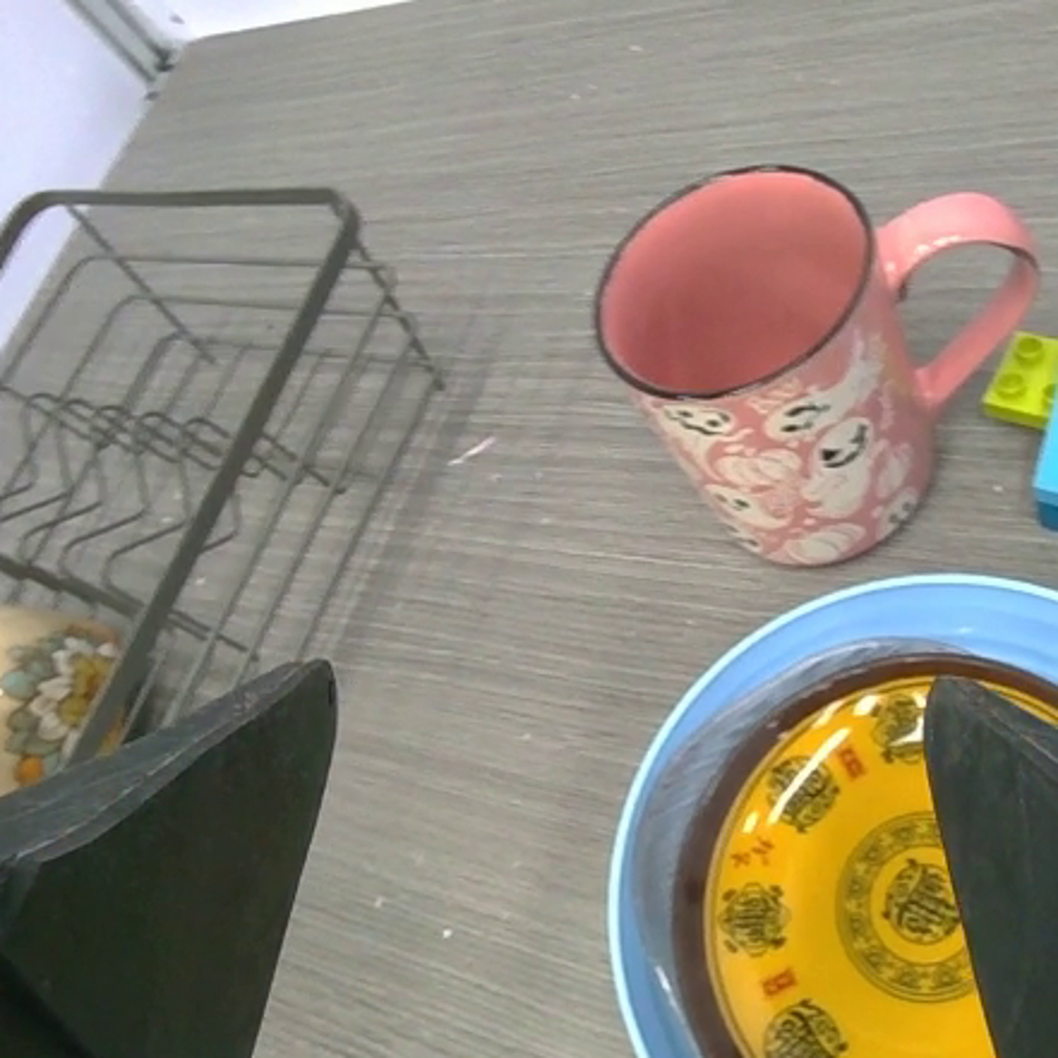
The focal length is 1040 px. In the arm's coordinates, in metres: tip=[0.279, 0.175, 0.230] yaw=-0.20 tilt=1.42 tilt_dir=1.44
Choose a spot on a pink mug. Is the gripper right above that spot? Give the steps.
Pink mug: at (752, 281)
Where the gripper would land: (903, 939)
Error right in the picture ≈ -0.011 m
Error up in the picture ≈ 0.202 m
Picture right, in the arm's axes = (cos(yaw), sin(yaw)) = (cos(-0.20), sin(-0.20)) = (0.980, -0.199)
Picture up, in the arm's axes = (-sin(yaw), cos(yaw)) = (0.199, 0.980)
Move = error right · picture right + error up · picture up = -0.011 · (0.980, -0.199) + 0.202 · (0.199, 0.980) = (0.029, 0.200) m
Goal = tip + move = (0.279, 0.175) + (0.029, 0.200) = (0.308, 0.375) m
Distance to move = √(0.029² + 0.200²) = 0.202 m
Lined up (within 0.02 m)? 0.202 ≥ 0.02, so no
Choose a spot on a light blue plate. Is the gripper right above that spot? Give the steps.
Light blue plate: at (1013, 622)
Where the gripper would land: (903, 939)
Error right in the picture ≈ 0.047 m
Error up in the picture ≈ 0.090 m
Picture right, in the arm's axes = (cos(yaw), sin(yaw)) = (cos(-0.20), sin(-0.20)) = (0.980, -0.199)
Picture up, in the arm's axes = (-sin(yaw), cos(yaw)) = (0.199, 0.980)
Move = error right · picture right + error up · picture up = 0.047 · (0.980, -0.199) + 0.090 · (0.199, 0.980) = (0.064, 0.079) m
Goal = tip + move = (0.279, 0.175) + (0.064, 0.079) = (0.343, 0.254) m
Distance to move = √(0.064² + 0.079²) = 0.102 m
Lined up (within 0.02 m)? 0.102 ≥ 0.02, so no
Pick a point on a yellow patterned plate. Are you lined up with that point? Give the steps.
Yellow patterned plate: at (836, 1006)
Where the gripper would land: (903, 939)
Error right in the picture ≈ -0.023 m
Error up in the picture ≈ -0.017 m
Picture right, in the arm's axes = (cos(yaw), sin(yaw)) = (cos(-0.20), sin(-0.20)) = (0.980, -0.199)
Picture up, in the arm's axes = (-sin(yaw), cos(yaw)) = (0.199, 0.980)
Move = error right · picture right + error up · picture up = -0.023 · (0.980, -0.199) + (-0.017) · (0.199, 0.980) = (-0.026, -0.012) m
Goal = tip + move = (0.279, 0.175) + (-0.026, -0.012) = (0.253, 0.163) m
Distance to move = √((-0.026)² + (-0.012)²) = 0.029 m
Lined up (within 0.02 m)? 0.029 ≥ 0.02, so no
